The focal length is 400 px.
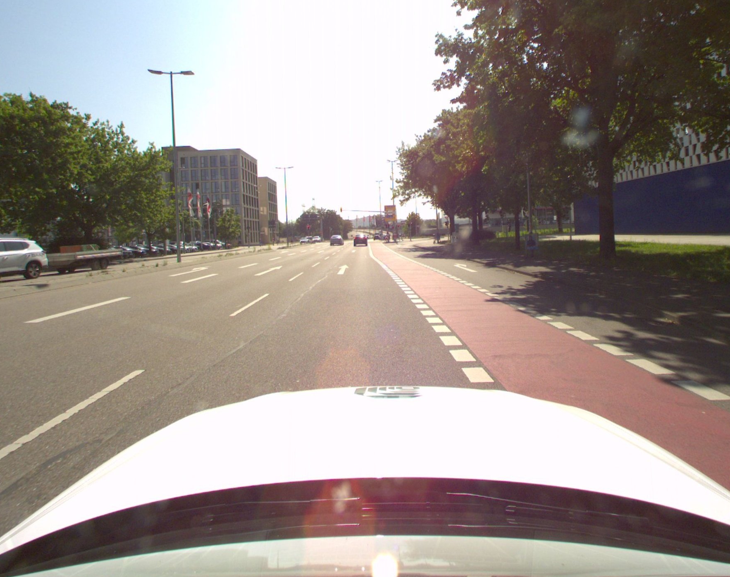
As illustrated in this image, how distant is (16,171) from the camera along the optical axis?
24.5 metres

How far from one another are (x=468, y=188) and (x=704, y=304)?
26.1 meters

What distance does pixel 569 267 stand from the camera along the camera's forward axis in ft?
49.6

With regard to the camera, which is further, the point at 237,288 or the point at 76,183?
the point at 76,183

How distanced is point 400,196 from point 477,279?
36.6 metres

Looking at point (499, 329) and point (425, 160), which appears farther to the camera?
point (425, 160)

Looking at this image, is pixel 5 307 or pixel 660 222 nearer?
pixel 5 307

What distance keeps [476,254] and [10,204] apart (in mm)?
30554

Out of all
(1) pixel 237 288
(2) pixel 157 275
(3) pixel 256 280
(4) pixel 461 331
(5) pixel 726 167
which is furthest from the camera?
(5) pixel 726 167

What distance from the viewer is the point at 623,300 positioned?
865 centimetres

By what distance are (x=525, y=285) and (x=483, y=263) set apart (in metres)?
8.61

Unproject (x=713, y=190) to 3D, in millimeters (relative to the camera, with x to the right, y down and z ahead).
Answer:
(23724, -6520, 25608)

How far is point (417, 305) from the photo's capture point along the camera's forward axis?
873cm

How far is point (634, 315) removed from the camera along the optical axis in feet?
23.6

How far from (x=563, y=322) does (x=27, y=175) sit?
2796 cm

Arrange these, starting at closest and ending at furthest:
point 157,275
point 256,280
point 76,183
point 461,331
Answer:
point 461,331
point 256,280
point 157,275
point 76,183

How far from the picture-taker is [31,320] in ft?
26.2

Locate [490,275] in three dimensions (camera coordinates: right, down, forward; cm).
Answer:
(461, -50, 1448)

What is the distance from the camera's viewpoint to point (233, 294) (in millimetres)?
10888

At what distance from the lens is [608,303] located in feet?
27.3

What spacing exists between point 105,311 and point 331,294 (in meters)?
4.95

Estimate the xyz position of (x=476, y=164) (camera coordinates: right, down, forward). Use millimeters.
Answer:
(7719, -8385, 26448)

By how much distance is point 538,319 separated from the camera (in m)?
6.99
